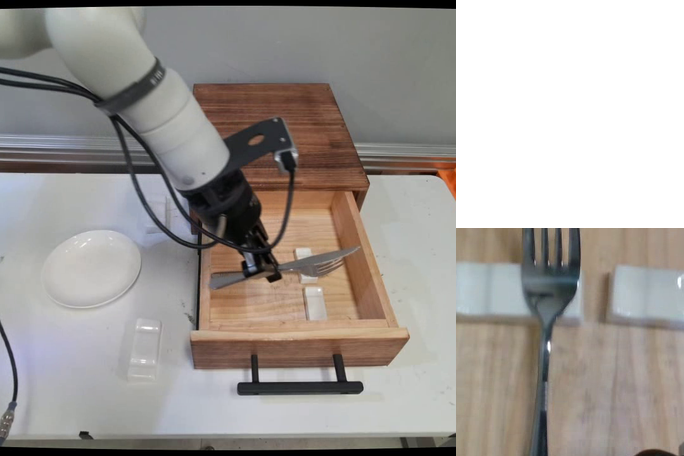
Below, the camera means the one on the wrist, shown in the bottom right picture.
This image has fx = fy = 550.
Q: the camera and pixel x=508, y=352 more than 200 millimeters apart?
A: yes
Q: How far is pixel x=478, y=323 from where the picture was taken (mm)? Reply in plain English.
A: It's roughly 338 millimeters from the lens.
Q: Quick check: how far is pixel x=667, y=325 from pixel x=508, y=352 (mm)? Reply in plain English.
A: Estimated: 96 millimeters.
